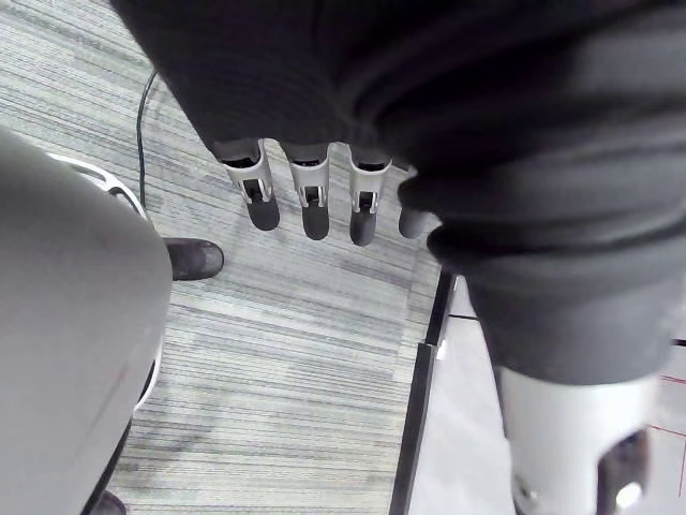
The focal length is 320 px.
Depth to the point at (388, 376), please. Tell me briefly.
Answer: Around 0.711 m.
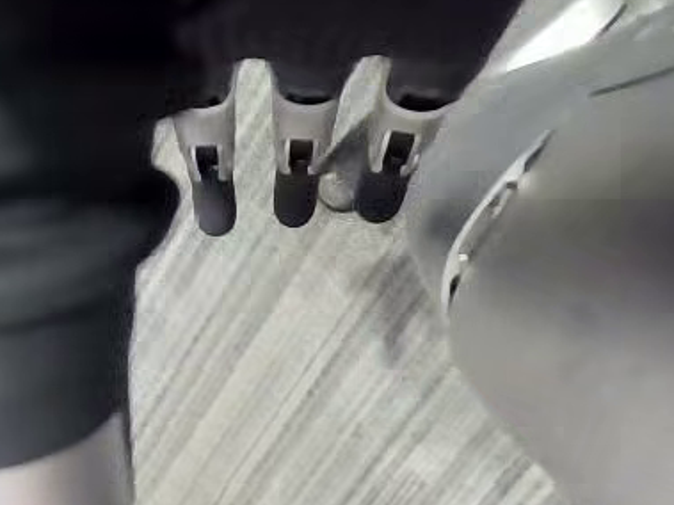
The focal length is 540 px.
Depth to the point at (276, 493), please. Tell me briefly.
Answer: Around 0.622 m.
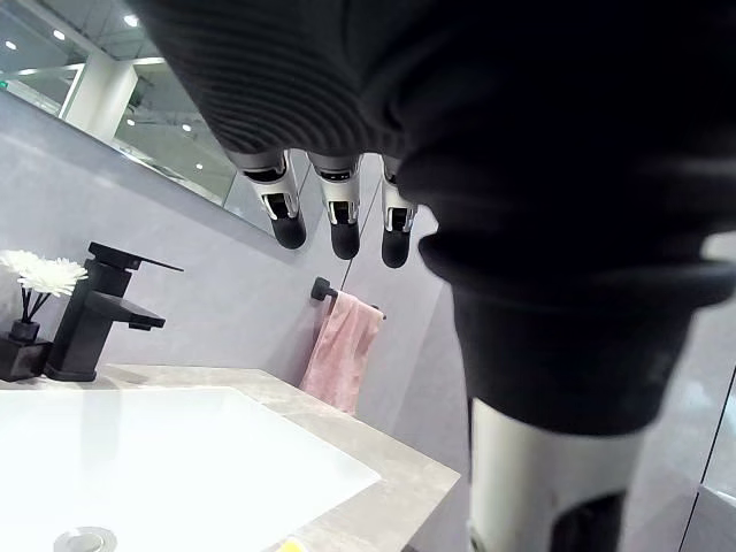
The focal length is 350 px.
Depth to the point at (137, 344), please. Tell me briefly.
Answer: Around 0.562 m.
